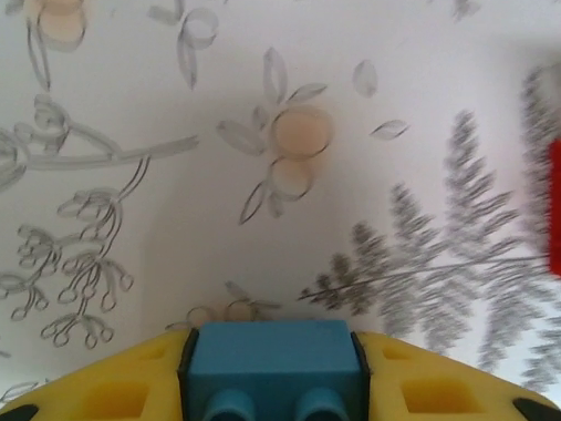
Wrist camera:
Q1. How far apart are the point at 424,141 and the point at 83,408 in real space, point to point (centimeters)? Roughly is fine. Spell it out.
A1. Eight centimetres

Q2. How far apart are the point at 529,213 and the point at 214,361 in real space, point to point (centimeters)? Roughly is fine. Spell it out.
A2. Eight centimetres

Q3. How far apart are the point at 540,247 and the point at 553,59 in real space, point to point (centimeters)? Roughly is fine. Spell it out.
A3. Four centimetres

Q4. In terms of distance to the camera, which is greater: the point at 529,213 or the point at 214,361?
A4. The point at 529,213

Q5. Tell me how far into the scene the point at 540,247 sits, measured from the camera. (Unit: centimeters) Roughly is fine. Spell it out.
A5. Ten centimetres

Q6. Is the separation between the point at 424,141 and the camera under 24 centimetres? (Y/N)
A6. Y

